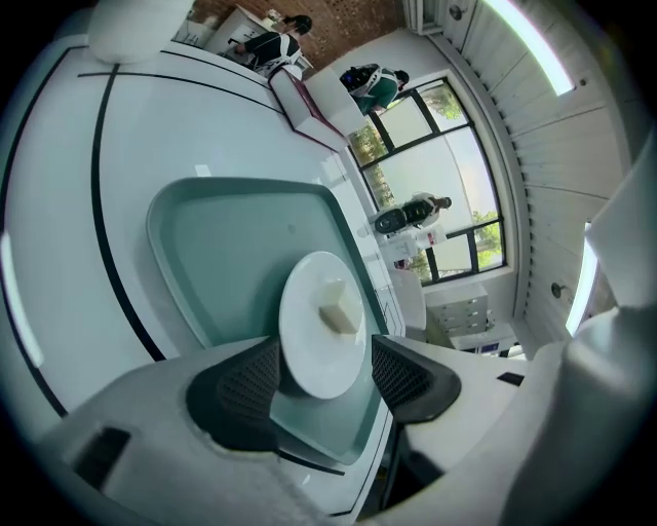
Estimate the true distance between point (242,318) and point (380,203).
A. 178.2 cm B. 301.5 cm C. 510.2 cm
B

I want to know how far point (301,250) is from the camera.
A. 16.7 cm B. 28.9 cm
A

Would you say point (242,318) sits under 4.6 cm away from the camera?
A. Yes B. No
B

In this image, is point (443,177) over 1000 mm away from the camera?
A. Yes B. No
A

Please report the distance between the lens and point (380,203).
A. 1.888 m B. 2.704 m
B

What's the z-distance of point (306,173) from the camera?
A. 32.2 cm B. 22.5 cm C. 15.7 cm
B

